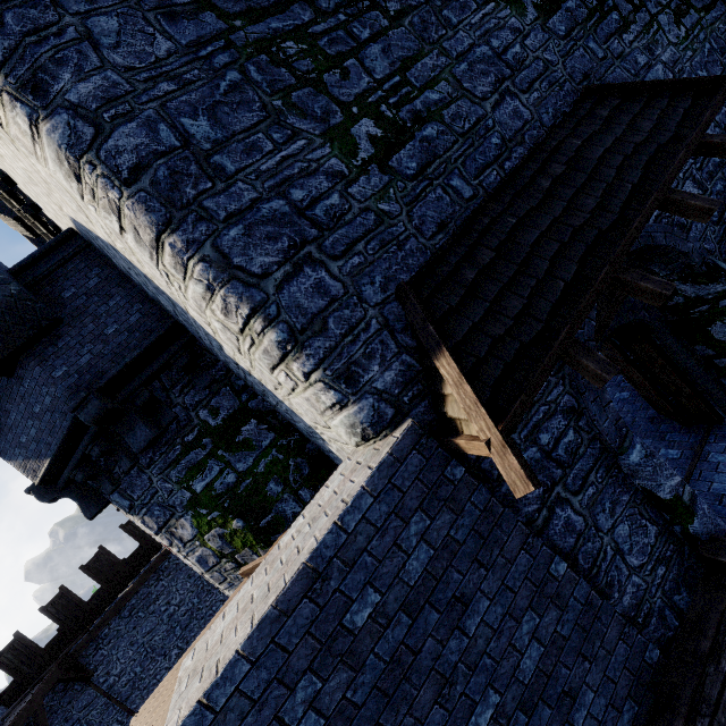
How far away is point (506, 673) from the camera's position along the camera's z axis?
332cm

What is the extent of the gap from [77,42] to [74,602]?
19805 millimetres

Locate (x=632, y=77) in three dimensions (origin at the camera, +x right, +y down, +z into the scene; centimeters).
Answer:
(398, -422, 536)

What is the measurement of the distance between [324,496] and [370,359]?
1.50 metres

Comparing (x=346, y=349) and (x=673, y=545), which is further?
(x=673, y=545)

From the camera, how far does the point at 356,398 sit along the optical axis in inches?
139

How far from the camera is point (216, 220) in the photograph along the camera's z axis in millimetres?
3260

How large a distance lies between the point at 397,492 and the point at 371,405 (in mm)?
835

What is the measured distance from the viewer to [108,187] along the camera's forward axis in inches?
126

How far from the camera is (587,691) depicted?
3.54 m

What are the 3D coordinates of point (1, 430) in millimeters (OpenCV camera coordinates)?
(-7317, 1367, 7352)

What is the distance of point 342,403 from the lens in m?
3.54

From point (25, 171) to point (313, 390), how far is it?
16.7ft

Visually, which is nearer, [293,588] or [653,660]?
[293,588]

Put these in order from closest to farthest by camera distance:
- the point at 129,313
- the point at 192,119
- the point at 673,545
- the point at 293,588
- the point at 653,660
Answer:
the point at 293,588, the point at 192,119, the point at 653,660, the point at 673,545, the point at 129,313

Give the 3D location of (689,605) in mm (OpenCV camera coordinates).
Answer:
(3790, 2815, 4219)

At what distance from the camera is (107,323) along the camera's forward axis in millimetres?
6770

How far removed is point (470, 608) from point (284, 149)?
4675 millimetres

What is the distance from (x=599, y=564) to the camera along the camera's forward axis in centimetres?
393

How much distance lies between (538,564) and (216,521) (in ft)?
21.4

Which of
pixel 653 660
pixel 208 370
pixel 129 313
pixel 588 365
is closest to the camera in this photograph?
pixel 588 365

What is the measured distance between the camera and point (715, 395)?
5934 mm

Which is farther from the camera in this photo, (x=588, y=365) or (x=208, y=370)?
(x=208, y=370)
